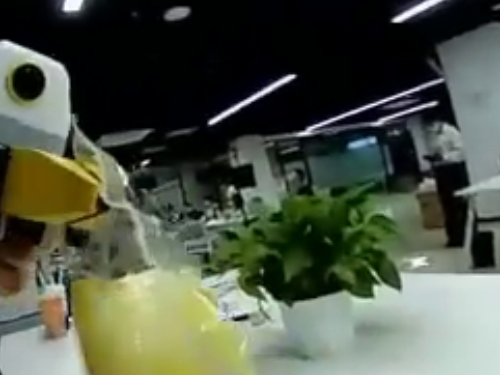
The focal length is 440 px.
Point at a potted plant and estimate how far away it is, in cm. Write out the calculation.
Position in the image: (316, 253)
Opposite edges: (278, 301), (369, 210)
Span in the image = √((369 − 278)² + (301 − 210)²) = 129 px
Actual span ≈ 24.4 cm
Distance from the camera = focal length × actual span ÷ span in the image = 440 × 24.4 ÷ 129 = 83.2 cm
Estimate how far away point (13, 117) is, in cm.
23.3
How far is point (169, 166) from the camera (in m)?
5.659
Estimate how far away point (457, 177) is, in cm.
409.9
